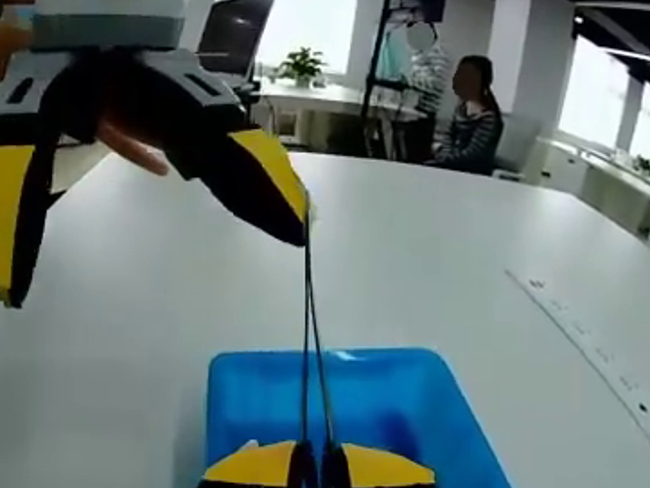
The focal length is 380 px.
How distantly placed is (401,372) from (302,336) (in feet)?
0.31

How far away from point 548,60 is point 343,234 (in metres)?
4.33

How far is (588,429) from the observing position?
0.20m

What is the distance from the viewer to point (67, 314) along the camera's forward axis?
24.2 centimetres

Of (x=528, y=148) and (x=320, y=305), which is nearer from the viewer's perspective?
(x=320, y=305)

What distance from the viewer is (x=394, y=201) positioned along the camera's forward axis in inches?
22.46

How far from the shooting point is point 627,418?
0.699 ft

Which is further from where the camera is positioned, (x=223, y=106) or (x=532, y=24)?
(x=532, y=24)

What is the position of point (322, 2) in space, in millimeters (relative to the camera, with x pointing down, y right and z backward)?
(-2774, -24, -3718)

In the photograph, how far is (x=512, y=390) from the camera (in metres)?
0.24

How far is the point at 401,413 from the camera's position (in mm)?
201

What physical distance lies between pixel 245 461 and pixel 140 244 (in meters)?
0.32

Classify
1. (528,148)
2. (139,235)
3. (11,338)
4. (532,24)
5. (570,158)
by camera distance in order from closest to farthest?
(11,338) → (139,235) → (528,148) → (570,158) → (532,24)

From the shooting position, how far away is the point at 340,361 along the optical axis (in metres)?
0.18

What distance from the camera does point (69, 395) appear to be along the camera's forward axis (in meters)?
0.18

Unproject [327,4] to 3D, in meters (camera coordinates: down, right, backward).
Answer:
(-2.760, 0.037, -3.737)

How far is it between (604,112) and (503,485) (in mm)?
6039
